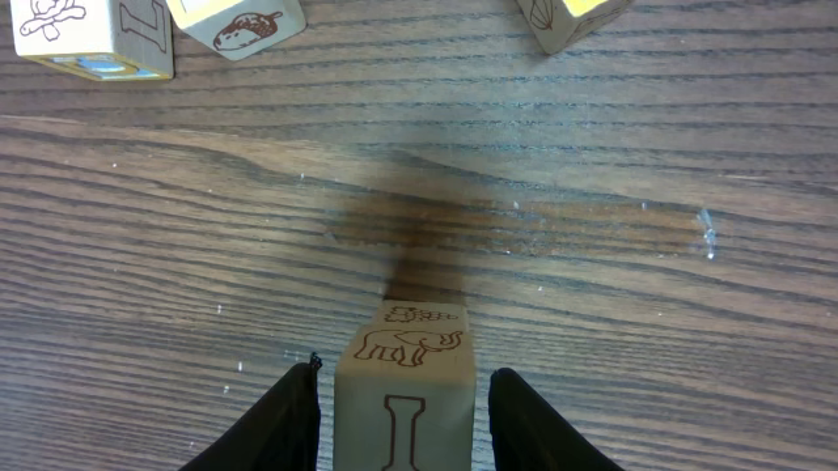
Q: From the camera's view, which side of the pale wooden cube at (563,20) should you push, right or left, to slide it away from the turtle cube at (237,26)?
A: Left.
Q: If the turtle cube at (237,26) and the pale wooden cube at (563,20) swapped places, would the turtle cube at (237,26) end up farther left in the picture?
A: No.
